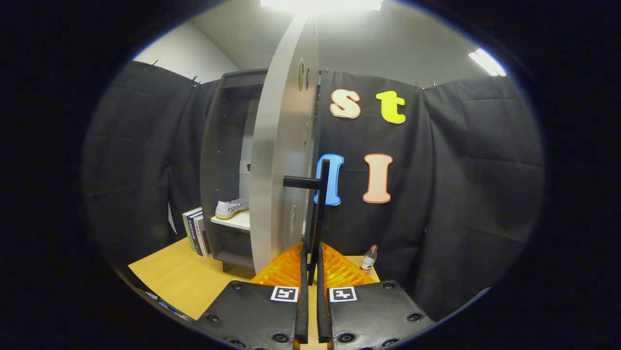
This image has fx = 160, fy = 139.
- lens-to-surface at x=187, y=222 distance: 53.9 centimeters.
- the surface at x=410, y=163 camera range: 76.5 centimeters.
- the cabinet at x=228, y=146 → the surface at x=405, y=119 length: 95.1 centimeters.
